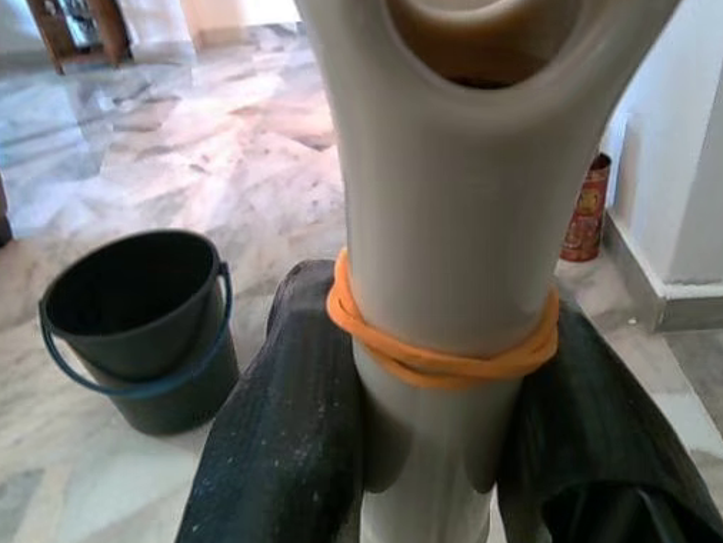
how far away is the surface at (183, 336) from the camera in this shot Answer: 89.1 cm
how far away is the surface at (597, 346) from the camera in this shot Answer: 7.3 cm
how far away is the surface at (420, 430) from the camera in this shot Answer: 6.7 cm
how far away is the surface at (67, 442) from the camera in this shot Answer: 103.6 cm
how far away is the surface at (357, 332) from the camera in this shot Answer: 6.1 cm
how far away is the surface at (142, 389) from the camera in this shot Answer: 90.5 cm
